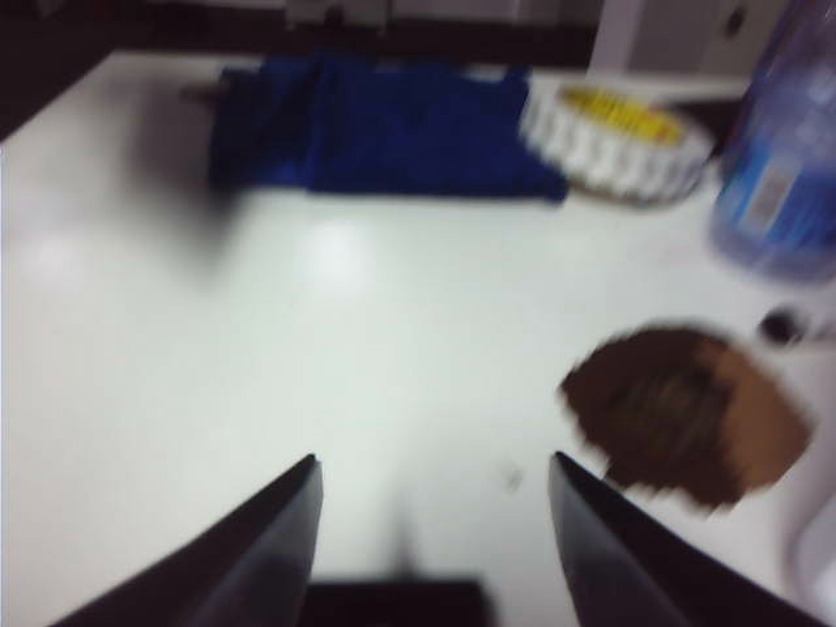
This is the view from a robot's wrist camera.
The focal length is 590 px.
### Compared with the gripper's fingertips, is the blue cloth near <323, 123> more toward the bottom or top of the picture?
top

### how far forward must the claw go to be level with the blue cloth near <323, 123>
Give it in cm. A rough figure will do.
31

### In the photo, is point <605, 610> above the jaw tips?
no

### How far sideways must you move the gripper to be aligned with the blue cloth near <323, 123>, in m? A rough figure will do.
0.06 left

